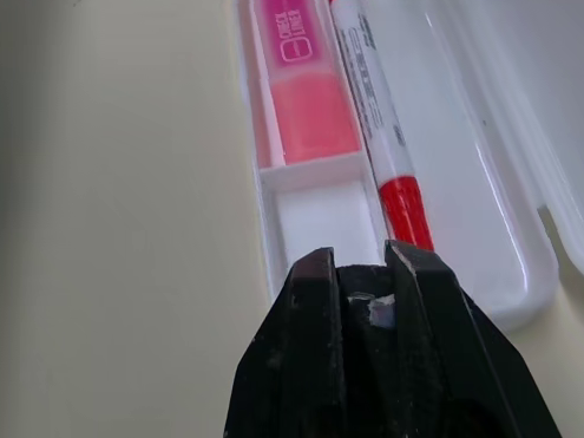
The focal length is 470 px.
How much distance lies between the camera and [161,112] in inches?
7.53

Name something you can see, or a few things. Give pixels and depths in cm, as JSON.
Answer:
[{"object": "highlighter", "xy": [295, 80], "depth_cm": 17.3}, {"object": "marker", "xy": [367, 87], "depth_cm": 17.2}]

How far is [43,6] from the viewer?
22.3cm

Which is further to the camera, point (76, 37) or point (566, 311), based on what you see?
point (76, 37)

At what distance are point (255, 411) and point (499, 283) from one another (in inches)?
4.51

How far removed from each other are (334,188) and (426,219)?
0.034 m

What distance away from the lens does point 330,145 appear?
0.161m

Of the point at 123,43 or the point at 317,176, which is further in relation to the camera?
the point at 123,43

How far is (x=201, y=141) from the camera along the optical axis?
0.184 metres

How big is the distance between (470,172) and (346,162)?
4.7 centimetres

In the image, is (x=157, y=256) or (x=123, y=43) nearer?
(x=157, y=256)

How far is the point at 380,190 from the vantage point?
16.1 centimetres

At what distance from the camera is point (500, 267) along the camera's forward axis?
151 millimetres

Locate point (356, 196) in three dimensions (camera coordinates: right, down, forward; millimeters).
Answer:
(23, -8, 164)

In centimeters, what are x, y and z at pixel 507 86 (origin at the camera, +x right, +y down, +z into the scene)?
(7.9, -4.9, 16.5)

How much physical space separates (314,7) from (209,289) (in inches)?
4.78

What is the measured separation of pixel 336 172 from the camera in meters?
0.162

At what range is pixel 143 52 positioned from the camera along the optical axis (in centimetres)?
20.6
